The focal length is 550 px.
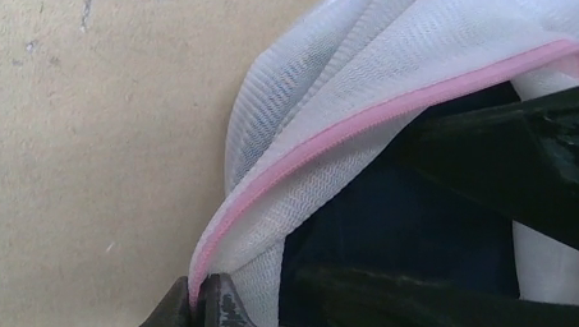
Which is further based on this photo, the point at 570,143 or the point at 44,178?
the point at 44,178

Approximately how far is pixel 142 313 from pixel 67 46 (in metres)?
0.102

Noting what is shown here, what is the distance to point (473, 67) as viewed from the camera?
0.153 metres

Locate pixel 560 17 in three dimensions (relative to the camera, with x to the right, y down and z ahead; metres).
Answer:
(0.079, -0.043, 0.172)

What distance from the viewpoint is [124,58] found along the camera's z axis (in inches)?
7.96

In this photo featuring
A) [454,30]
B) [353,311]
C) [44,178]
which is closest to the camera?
[353,311]

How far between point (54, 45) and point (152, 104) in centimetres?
4.1

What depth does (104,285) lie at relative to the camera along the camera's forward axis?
0.638 ft

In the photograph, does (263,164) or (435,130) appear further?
(435,130)

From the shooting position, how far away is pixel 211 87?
8.57 inches

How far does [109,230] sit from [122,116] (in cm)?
4.2

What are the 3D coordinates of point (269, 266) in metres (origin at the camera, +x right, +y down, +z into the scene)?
(-0.006, 0.027, 0.142)

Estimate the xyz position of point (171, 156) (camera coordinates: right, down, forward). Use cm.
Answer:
(-4.6, -0.3, 20.9)

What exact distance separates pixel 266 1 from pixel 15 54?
0.332 ft

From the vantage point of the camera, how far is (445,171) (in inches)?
6.92

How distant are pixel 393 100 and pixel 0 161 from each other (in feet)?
0.432

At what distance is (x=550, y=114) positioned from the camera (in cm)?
14.5

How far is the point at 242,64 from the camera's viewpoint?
22.4 cm

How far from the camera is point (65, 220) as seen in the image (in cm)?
18.9

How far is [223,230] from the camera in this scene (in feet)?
0.426

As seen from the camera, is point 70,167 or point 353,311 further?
point 70,167

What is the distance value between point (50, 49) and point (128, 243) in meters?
0.075

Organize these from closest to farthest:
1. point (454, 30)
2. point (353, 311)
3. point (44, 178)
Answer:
point (353, 311), point (454, 30), point (44, 178)
